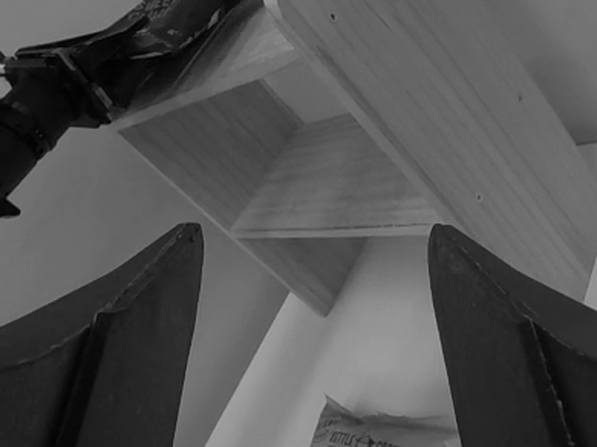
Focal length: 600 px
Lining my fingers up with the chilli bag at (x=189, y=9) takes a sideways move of 0.11 m left.
